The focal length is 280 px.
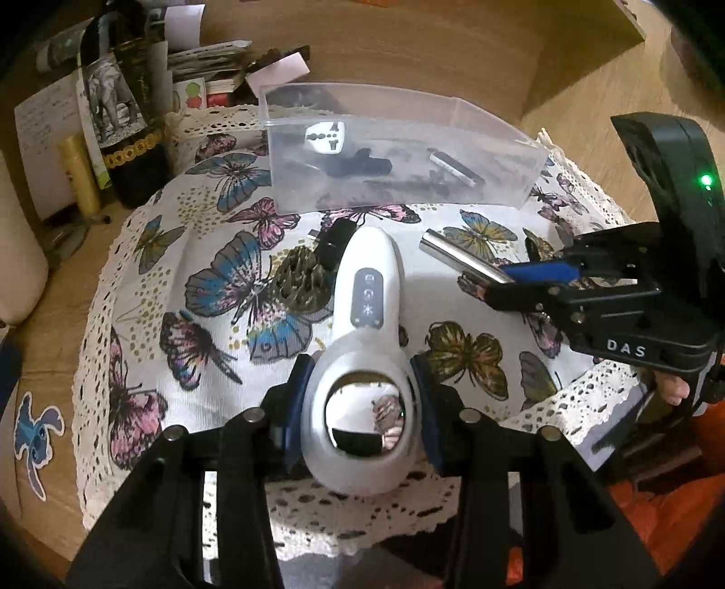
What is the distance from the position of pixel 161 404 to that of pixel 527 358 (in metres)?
0.19

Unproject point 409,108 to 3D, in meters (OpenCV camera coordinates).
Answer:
(0.060, -0.233, 0.295)

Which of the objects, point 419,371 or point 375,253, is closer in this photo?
point 419,371

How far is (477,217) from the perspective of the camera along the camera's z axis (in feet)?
0.75

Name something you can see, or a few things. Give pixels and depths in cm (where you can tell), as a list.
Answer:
- clear box [476, 181]
- white gadget [363, 326]: 11.7 cm

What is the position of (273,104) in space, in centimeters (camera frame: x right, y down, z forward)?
(-9.6, -20.3, 24.0)

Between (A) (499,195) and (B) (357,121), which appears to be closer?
(B) (357,121)

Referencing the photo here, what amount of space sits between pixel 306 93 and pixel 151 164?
0.18m

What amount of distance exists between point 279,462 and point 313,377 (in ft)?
0.12

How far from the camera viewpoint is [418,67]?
32.7 cm

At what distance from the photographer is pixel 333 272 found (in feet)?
0.51

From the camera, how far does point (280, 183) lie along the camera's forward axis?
16.7 cm

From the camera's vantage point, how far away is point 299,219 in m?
0.19

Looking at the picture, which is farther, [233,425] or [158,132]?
[158,132]

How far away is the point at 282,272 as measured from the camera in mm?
152

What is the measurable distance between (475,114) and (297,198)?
0.26 m

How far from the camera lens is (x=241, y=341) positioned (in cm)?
12.5

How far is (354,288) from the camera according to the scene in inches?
5.30
